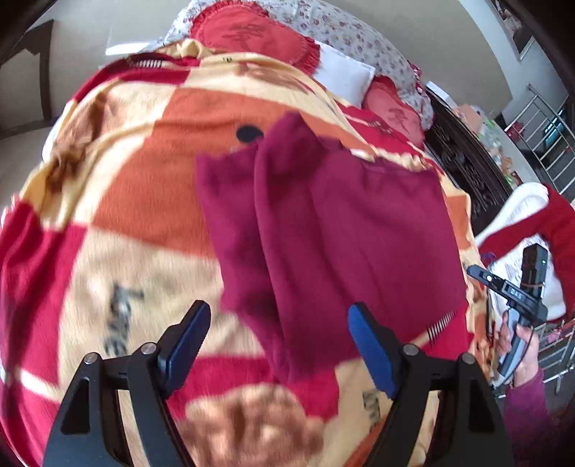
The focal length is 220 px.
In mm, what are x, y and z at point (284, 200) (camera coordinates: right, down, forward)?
(5, -40, 191)

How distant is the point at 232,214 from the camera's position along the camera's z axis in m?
0.170

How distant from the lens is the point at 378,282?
0.723 ft

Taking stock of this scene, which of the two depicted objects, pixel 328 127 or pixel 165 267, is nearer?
pixel 165 267

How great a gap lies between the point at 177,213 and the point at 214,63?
0.325 metres

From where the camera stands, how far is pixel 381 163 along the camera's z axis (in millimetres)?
301

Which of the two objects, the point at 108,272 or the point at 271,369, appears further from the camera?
the point at 271,369

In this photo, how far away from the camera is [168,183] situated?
179 millimetres

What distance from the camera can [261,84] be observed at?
0.930 feet

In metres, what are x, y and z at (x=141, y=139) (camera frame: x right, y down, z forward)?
(-0.149, -0.116, 0.187)

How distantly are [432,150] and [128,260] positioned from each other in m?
1.586

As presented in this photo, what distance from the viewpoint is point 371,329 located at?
0.276 ft

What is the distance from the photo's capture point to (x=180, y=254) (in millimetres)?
166

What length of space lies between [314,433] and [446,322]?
0.273 metres

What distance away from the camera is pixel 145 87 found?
202mm

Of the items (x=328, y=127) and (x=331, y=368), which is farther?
(x=328, y=127)

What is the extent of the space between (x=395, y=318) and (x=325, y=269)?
11.5 cm

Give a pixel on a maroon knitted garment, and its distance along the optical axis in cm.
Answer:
[341, 223], 22.1 cm
